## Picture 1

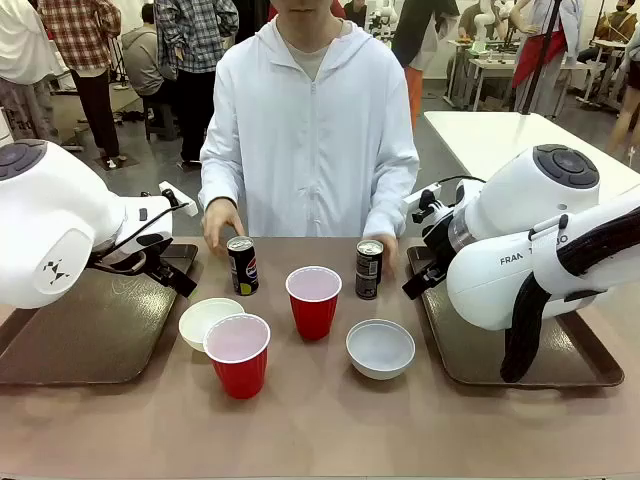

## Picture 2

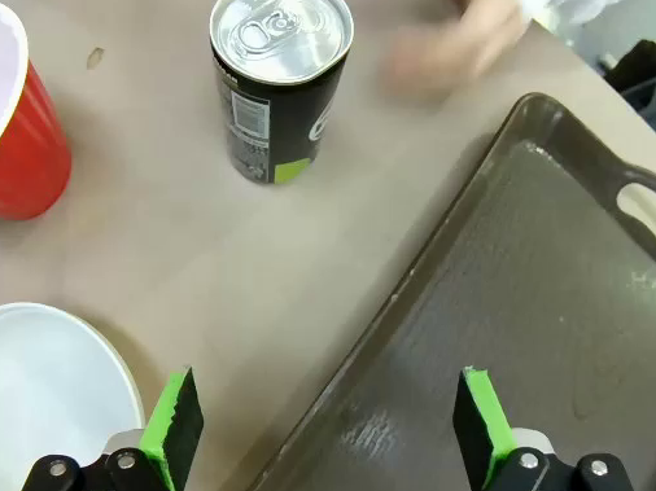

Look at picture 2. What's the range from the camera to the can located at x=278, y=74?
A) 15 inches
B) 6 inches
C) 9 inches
B
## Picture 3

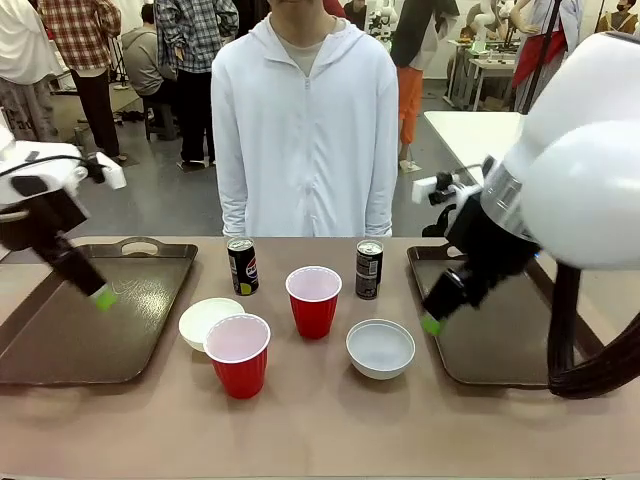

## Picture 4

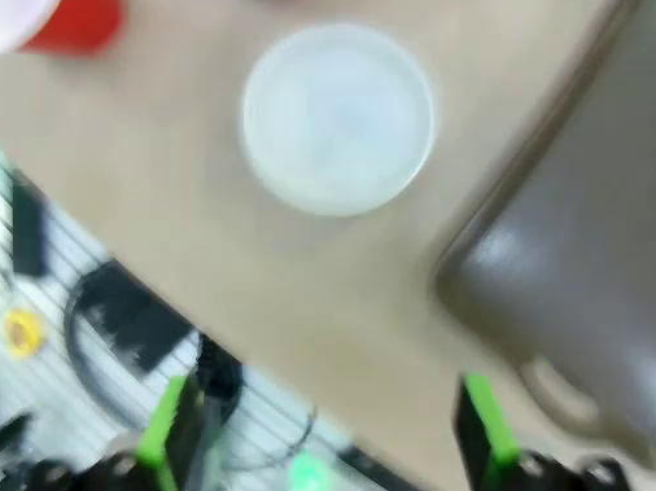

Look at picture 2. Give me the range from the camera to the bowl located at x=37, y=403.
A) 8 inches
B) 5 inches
A
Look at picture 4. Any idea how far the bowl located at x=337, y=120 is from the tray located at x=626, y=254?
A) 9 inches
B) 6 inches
A
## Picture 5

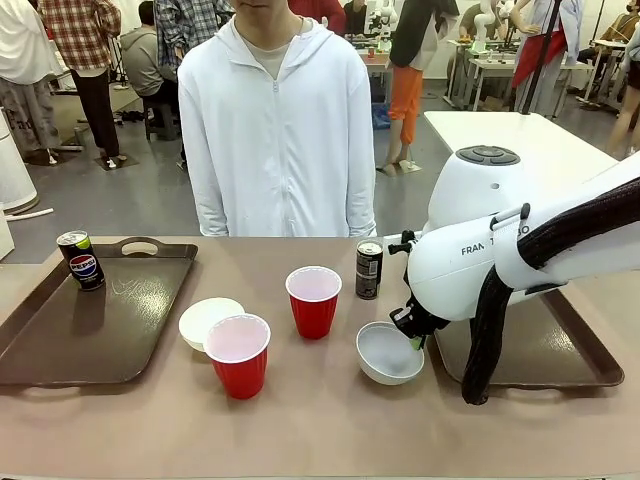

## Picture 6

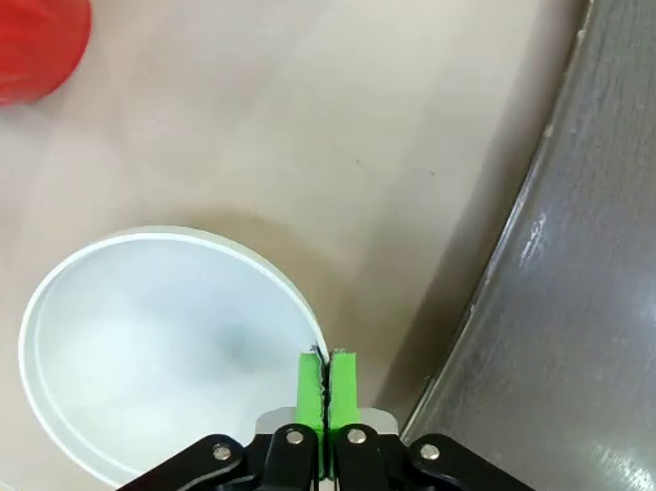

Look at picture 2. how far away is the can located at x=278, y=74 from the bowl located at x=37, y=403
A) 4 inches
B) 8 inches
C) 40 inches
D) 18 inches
B
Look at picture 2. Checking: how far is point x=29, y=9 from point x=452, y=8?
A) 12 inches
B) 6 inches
A
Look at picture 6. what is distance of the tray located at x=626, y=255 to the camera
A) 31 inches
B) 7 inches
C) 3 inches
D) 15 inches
B
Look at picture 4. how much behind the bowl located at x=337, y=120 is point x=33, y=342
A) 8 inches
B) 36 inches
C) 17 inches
A
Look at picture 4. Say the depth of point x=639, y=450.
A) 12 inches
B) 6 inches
A
